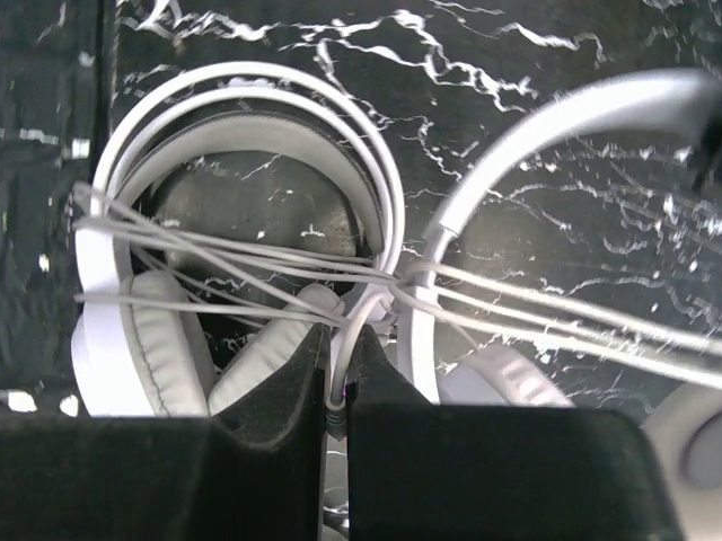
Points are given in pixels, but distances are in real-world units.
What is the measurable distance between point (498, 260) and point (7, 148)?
330 millimetres

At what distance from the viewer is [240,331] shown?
0.331m

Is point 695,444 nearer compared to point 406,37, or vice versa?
point 695,444

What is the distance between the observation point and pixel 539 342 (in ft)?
1.230

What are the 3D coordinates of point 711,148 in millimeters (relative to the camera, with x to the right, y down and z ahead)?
(108, -38, 148)

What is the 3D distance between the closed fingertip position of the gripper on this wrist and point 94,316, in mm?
147

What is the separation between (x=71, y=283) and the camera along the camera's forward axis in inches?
12.19

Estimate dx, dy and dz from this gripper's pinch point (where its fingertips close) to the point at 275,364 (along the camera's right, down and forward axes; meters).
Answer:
(-0.035, 0.026, 0.087)

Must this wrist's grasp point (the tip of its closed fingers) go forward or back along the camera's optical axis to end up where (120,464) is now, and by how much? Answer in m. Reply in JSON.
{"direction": "back", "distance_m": 0.118}

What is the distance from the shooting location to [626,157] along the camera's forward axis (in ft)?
1.233

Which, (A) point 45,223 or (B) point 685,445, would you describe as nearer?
(B) point 685,445

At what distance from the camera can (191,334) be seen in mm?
244

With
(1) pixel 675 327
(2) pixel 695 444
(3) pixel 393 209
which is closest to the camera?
(2) pixel 695 444

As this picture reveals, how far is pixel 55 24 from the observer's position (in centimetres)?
29.8

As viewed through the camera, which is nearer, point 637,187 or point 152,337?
point 152,337

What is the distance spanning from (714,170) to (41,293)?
349 millimetres

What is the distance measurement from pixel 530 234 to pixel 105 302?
0.285 m

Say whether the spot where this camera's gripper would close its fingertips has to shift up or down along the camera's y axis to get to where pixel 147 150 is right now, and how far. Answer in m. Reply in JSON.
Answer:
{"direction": "up", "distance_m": 0.087}

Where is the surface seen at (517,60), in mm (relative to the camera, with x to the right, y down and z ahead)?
(113, -152, 353)

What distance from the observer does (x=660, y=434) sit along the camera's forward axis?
8.90 inches

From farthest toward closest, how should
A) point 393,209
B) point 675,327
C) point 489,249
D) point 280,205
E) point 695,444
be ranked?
point 675,327, point 489,249, point 280,205, point 393,209, point 695,444

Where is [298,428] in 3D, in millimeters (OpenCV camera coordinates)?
(-9, 23, 70)

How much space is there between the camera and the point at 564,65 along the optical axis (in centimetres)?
36.0

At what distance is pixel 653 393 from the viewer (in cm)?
39.8

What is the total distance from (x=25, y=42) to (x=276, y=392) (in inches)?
12.67

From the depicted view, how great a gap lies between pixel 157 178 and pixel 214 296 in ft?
0.274

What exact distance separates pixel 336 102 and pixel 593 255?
23.1cm
